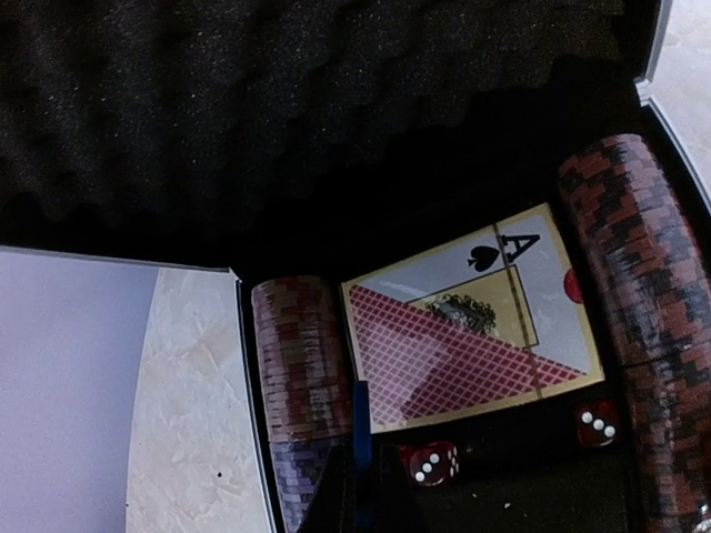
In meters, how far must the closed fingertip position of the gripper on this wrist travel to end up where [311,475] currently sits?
0.05

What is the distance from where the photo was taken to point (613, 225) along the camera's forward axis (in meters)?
0.10

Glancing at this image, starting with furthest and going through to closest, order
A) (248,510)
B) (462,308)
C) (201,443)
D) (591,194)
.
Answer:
(201,443)
(248,510)
(462,308)
(591,194)

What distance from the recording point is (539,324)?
0.12 metres

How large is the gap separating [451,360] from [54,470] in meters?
0.33

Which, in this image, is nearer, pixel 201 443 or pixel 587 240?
pixel 587 240

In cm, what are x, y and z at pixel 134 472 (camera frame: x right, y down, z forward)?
(-19.3, 17.9, 27.3)

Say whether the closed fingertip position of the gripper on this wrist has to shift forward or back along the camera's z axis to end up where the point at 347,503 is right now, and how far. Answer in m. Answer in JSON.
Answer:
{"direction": "back", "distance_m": 0.026}

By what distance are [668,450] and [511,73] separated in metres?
0.13

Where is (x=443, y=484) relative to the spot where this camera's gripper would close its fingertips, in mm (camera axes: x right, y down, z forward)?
(32, 32, 37)

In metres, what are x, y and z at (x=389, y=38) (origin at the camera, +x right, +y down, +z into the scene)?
(0.008, -0.058, 0.088)

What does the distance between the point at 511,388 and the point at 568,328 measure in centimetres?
2.8

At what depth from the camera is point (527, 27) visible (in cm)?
9.0

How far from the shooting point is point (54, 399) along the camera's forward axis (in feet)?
0.80

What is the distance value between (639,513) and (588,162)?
0.382 feet

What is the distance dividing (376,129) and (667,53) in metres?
0.15

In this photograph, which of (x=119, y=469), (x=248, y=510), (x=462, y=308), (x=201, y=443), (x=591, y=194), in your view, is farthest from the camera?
(x=119, y=469)

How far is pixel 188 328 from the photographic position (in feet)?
0.86

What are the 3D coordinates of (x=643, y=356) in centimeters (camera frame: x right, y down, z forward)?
(8.2, 2.6, 9.0)

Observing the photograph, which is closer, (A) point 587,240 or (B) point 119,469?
(A) point 587,240

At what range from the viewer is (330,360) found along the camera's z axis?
155 mm

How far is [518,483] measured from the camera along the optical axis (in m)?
0.13

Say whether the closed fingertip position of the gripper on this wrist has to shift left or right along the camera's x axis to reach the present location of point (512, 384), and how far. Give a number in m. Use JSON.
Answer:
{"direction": "right", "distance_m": 0.051}

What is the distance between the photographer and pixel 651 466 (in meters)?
0.08

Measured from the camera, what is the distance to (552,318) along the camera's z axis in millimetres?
119

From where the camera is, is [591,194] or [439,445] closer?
[591,194]

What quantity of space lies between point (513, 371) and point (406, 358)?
41 mm
